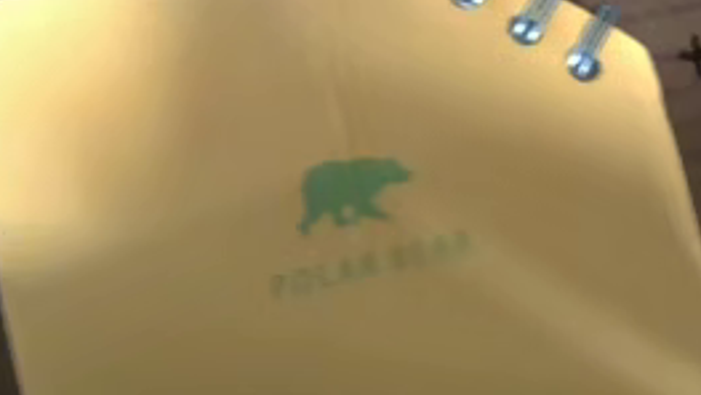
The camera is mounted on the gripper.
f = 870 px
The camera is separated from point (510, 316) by 11.1cm.
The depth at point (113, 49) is 11.4cm.
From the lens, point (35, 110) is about 11.2cm away.
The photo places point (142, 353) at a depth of 10.7cm.
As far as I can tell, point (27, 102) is 11.2cm from the camera.
